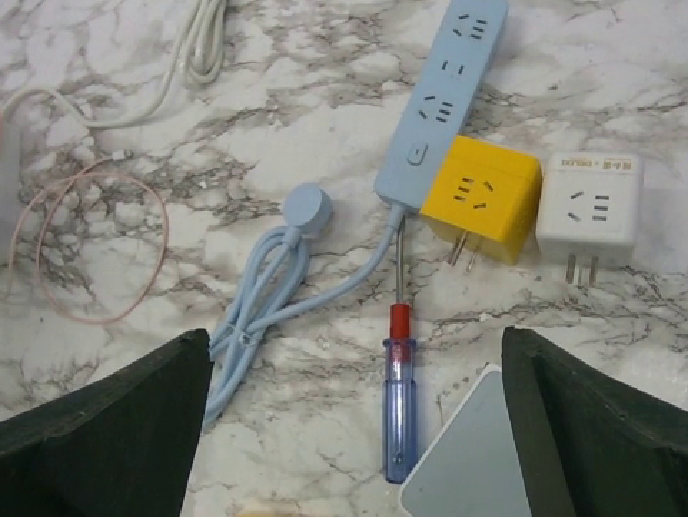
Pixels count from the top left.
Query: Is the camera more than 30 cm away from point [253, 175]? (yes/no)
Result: Yes
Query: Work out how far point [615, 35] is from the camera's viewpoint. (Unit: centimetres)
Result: ~40.1 cm
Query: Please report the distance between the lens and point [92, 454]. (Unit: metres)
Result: ~0.090 m
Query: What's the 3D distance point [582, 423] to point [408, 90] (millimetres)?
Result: ~404 mm
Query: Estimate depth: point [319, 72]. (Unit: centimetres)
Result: ~49.9 cm
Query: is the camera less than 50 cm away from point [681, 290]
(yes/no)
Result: Yes
